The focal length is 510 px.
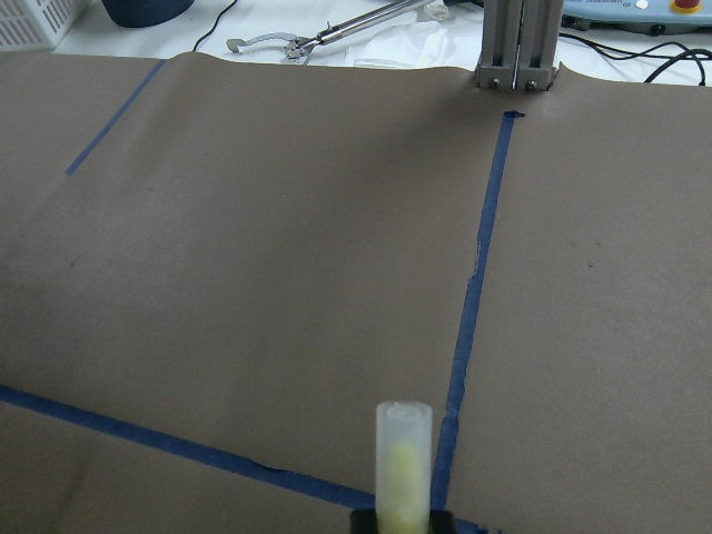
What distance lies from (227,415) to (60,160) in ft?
1.135

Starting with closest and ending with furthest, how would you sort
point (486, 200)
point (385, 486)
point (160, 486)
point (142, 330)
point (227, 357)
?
point (385, 486)
point (160, 486)
point (227, 357)
point (142, 330)
point (486, 200)

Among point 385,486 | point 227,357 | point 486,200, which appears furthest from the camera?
point 486,200

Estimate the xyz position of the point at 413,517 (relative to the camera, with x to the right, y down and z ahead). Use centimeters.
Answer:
(1.5, 6.7, 13.6)

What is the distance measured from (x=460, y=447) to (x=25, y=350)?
319 millimetres

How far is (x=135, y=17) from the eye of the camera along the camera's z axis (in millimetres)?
860

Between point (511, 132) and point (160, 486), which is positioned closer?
point (160, 486)

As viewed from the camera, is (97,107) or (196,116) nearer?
(196,116)

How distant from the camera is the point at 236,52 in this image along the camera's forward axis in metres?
0.788

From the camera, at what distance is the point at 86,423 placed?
33.9cm

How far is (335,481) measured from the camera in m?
0.294

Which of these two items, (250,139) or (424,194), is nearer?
(424,194)

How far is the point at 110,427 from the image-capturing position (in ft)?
1.095

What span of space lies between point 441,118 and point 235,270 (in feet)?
0.759

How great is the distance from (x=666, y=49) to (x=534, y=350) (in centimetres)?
53.3

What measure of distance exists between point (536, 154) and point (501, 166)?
0.032m

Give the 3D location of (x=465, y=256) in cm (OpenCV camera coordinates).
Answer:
(7.9, -0.6, 37.5)

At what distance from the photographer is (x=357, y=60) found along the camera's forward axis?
0.717 metres

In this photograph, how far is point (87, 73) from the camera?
1.995 ft

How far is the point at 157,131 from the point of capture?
0.519 m

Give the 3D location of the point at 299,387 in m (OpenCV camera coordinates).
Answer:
(-0.037, 0.079, 0.332)

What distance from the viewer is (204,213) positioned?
1.442ft

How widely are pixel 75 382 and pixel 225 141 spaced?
0.252 metres
